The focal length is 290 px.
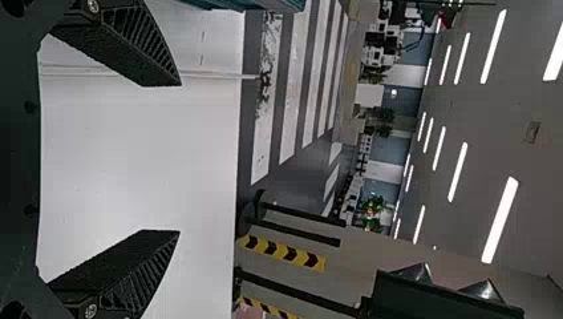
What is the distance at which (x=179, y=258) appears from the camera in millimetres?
509

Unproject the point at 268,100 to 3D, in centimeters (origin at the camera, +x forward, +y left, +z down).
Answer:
(269.0, 11.9, -53.9)

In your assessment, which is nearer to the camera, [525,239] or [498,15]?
[525,239]

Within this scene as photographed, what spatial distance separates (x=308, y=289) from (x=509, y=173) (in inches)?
120.04

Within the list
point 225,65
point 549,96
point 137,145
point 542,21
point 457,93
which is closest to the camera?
point 137,145

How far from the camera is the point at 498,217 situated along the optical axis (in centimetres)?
362.6

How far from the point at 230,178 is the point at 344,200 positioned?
30.876 feet

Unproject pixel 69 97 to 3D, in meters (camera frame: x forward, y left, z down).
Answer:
(0.280, 0.208, -0.059)

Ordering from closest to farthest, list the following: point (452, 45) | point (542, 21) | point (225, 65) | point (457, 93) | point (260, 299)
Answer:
point (225, 65) < point (260, 299) < point (542, 21) < point (457, 93) < point (452, 45)

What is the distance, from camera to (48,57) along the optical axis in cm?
25.9

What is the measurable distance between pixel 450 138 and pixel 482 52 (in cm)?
200.6

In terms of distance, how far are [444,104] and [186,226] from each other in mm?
9422

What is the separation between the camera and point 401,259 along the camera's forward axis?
8.534 feet

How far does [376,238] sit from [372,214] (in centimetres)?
783.8

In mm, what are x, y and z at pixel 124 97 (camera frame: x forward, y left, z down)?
(339, 186, -72)

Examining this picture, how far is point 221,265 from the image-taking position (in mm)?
665

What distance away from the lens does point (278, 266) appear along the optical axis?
2564mm

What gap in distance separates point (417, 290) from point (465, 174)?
461.0 cm

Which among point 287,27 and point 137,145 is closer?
point 137,145

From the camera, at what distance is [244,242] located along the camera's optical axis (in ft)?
8.67

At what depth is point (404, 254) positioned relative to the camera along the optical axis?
2698 mm

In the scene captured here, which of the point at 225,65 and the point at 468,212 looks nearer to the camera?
the point at 225,65

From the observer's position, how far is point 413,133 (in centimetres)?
1346.0
